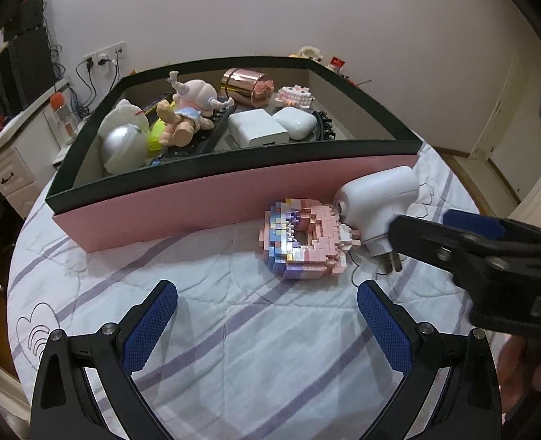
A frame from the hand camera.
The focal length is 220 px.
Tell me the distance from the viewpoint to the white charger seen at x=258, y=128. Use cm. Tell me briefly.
The white charger seen at x=258, y=128 sits 17.8cm from the camera.
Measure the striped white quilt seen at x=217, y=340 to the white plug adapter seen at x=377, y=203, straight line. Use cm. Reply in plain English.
Straight-line distance, the striped white quilt seen at x=217, y=340 to the white plug adapter seen at x=377, y=203: 12.4cm.
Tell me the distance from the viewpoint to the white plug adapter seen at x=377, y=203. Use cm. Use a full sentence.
From where the picture was taken, the white plug adapter seen at x=377, y=203 is about 12.5cm away.
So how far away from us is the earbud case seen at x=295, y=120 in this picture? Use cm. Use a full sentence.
The estimated depth of the earbud case seen at x=295, y=120 from the camera is 19.9cm.
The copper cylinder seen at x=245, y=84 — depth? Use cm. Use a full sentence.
Measured from the camera, the copper cylinder seen at x=245, y=84 is 22.0cm away.
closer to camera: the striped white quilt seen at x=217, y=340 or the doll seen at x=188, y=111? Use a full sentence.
In the depth comparison of the striped white quilt seen at x=217, y=340 and the doll seen at x=188, y=111, the closer one is the striped white quilt.
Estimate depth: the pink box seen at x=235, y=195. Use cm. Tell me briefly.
The depth of the pink box seen at x=235, y=195 is 12.8cm.
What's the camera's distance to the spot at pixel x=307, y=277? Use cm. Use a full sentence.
The spot at pixel x=307, y=277 has a depth from the camera of 12.7cm.
